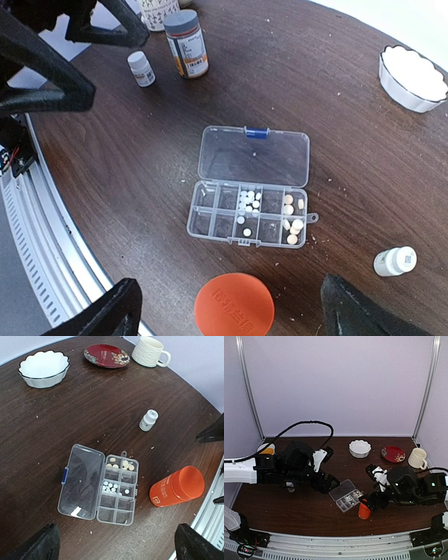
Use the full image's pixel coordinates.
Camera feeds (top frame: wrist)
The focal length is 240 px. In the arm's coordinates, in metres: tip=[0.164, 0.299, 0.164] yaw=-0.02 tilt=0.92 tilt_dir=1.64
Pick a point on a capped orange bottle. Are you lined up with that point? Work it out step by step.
Capped orange bottle: pixel (234, 306)
Where the gripper would land, going straight down: (239, 291)
Error right in the image ≈ -0.004 m
Error up in the image ≈ -0.009 m
Image right, in the arm's axes = (cos(yaw), sin(yaw)) = (cos(-0.02), sin(-0.02)) = (1.000, -0.020)
Image up, in the arm's axes = (-sin(yaw), cos(yaw)) = (0.020, 1.000)
Move = error right × image right + error up × image up = -0.004 × (1.000, -0.020) + (-0.009) × (0.020, 1.000) = (-0.004, -0.009) m
New position = tip + move = (0.164, 0.299) + (-0.004, -0.009) = (0.160, 0.290) m
Length of the move = √((-0.004)² + (-0.009)²) = 0.010 m
Lined up (within 0.02 m)? 0.010 < 0.02, so yes
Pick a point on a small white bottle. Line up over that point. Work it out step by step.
Small white bottle: pixel (396, 261)
Where the gripper would land, going straight down: (239, 291)
Error right in the image ≈ 0.148 m
Error up in the image ≈ 0.007 m
Image right, in the arm's axes = (cos(yaw), sin(yaw)) = (cos(-0.02), sin(-0.02)) = (1.000, -0.020)
Image up, in the arm's axes = (-sin(yaw), cos(yaw)) = (0.020, 1.000)
Move = error right × image right + error up × image up = 0.148 × (1.000, -0.020) + 0.007 × (0.020, 1.000) = (0.148, 0.004) m
New position = tip + move = (0.164, 0.299) + (0.148, 0.004) = (0.312, 0.303) m
Length of the move = √(0.148² + 0.004²) = 0.148 m
Lined up to begin with (within 0.02 m)? 0.148 ≥ 0.02, so no
